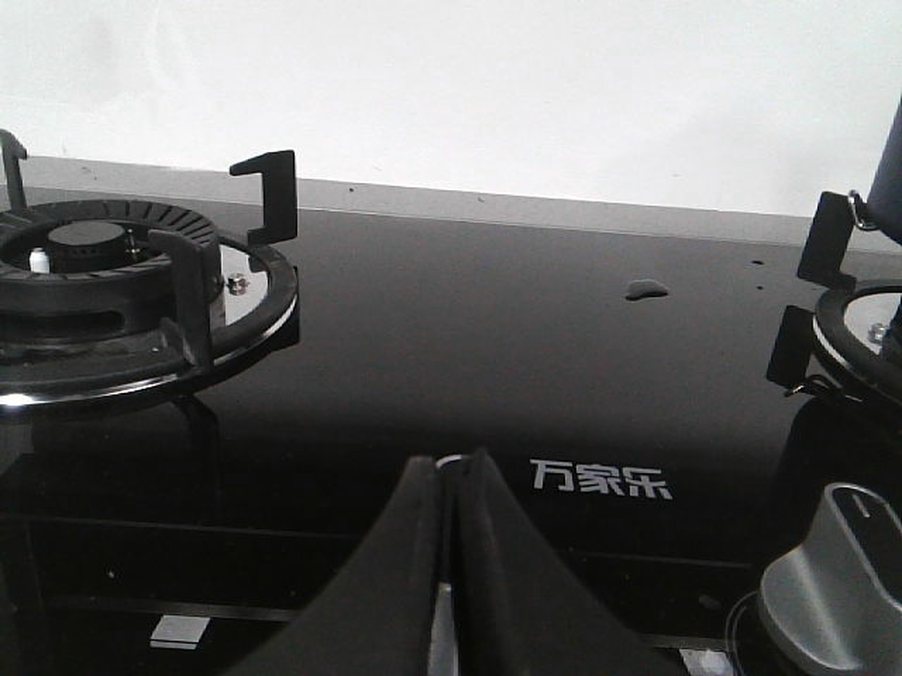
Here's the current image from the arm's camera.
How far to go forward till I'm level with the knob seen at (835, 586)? 0.043m.
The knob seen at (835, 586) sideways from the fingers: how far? Right 0.098m.
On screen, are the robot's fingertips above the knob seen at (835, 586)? Yes.
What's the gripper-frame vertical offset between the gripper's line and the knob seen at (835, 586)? Down 0.056m.
